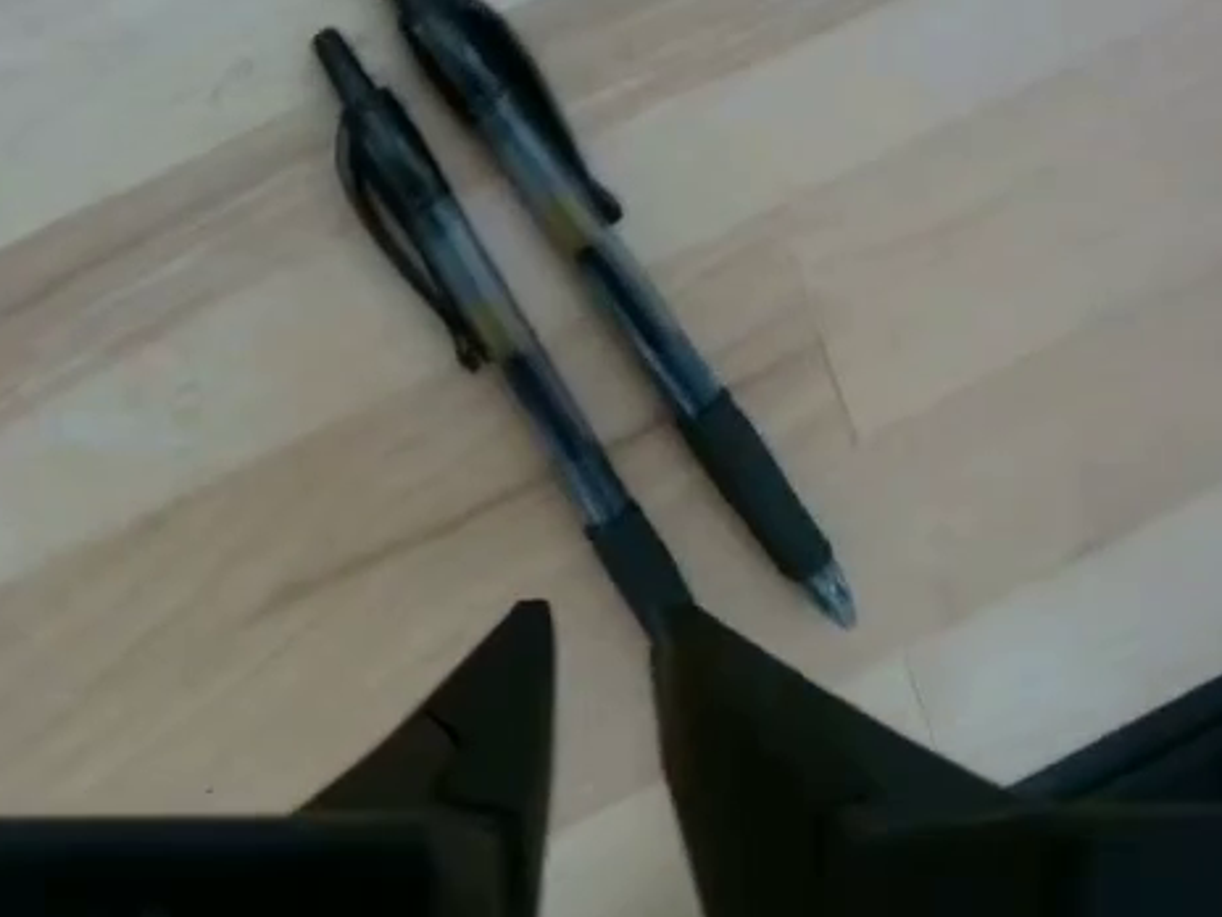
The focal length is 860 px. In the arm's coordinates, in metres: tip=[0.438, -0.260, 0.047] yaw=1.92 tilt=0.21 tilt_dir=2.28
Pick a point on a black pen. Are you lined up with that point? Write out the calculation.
Black pen: at (398, 193)
Going straight down, the gripper lands at: (515, 502)
Error right in the picture: about -0.020 m
Error up in the picture: about 0.054 m
Picture right, in the arm's axes = (cos(yaw), sin(yaw)) = (cos(1.92), sin(1.92)) = (-0.342, 0.940)
Picture up, in the arm's axes = (-sin(yaw), cos(yaw)) = (-0.940, -0.342)
Move = error right * picture right + error up * picture up = -0.020 * (-0.342, 0.940) + 0.054 * (-0.940, -0.342) = (-0.044, -0.037) m
Goal = tip + move = (0.438, -0.260) + (-0.044, -0.037) = (0.394, -0.297) m
Length of the move = sqrt((-0.044)^2 + (-0.037)^2) = 0.057 m
Lined up (within 0.02 m)? 0.057 >= 0.02, so no
